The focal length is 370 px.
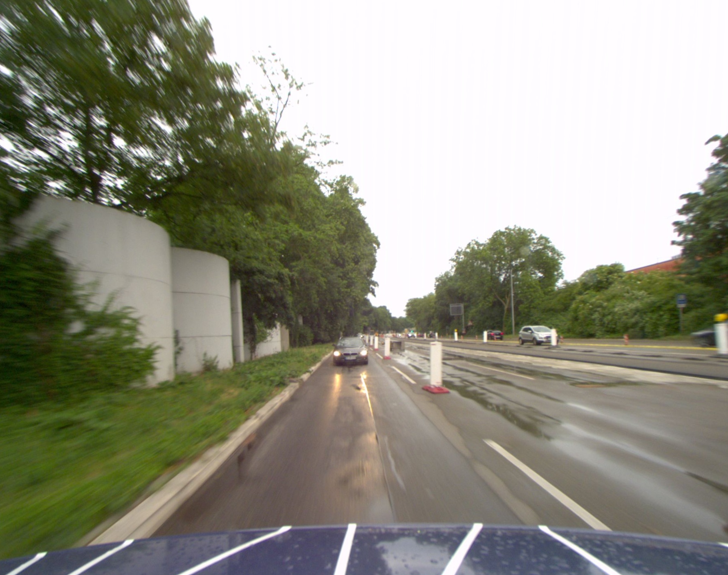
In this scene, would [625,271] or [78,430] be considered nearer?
[78,430]

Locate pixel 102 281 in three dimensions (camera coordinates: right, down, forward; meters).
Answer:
(-5.86, -0.11, 8.23)

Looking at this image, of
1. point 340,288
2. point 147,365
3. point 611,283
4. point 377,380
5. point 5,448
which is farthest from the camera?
point 340,288

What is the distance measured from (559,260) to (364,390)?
5658 centimetres

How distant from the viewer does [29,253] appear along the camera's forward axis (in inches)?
291

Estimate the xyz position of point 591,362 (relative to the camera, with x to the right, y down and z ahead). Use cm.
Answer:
(881, 297, 1450)

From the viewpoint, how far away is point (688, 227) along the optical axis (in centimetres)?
2723

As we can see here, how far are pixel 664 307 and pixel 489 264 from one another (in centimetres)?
3079

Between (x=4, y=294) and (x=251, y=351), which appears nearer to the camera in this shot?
(x=4, y=294)

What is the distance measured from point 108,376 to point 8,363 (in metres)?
1.68

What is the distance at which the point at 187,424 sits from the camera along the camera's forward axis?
6017mm

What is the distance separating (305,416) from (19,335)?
5.81 m

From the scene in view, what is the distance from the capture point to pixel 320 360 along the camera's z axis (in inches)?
788

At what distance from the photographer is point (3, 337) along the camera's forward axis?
689 centimetres

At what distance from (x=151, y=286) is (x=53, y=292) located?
87.9 inches

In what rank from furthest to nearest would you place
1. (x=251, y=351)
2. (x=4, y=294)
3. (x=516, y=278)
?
(x=516, y=278)
(x=251, y=351)
(x=4, y=294)

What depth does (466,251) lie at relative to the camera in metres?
61.0

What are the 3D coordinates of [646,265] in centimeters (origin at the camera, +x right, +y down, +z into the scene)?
(3212, -228, 4422)

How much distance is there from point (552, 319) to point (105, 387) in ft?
168

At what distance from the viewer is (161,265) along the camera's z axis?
10.1 meters

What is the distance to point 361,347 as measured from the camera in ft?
63.6

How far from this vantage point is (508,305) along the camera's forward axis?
62.0m

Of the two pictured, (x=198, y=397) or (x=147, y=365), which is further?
(x=147, y=365)
